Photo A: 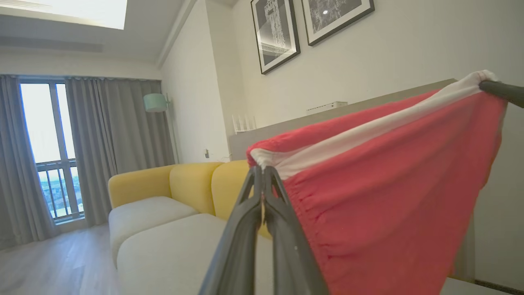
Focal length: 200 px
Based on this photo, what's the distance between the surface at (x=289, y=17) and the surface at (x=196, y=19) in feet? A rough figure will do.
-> 4 ft
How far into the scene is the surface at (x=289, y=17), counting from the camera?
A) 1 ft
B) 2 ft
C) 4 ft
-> C
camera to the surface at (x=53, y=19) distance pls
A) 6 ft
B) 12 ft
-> A
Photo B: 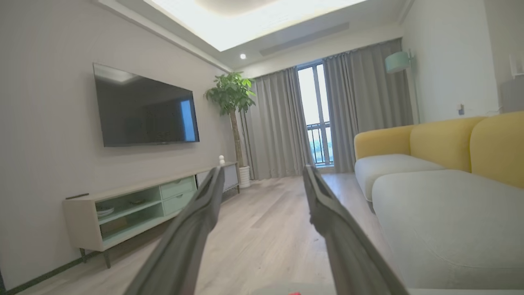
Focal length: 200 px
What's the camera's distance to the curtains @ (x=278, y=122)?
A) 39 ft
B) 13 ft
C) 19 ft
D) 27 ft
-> B
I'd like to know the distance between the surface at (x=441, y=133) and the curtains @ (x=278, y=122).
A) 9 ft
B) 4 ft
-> A
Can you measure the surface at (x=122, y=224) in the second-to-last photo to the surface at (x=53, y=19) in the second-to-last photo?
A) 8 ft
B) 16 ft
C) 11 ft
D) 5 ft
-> A
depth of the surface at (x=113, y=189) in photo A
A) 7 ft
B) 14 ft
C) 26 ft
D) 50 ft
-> A
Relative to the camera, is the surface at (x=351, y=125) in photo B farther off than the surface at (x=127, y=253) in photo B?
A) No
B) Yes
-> B
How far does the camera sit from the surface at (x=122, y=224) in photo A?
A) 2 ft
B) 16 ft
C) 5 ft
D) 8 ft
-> C
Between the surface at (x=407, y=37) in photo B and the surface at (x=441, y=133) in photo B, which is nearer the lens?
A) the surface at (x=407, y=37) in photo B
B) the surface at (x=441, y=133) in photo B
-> B
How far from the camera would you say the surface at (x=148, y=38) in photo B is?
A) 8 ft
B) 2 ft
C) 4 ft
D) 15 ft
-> A
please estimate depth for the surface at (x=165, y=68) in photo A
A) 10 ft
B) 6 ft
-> A
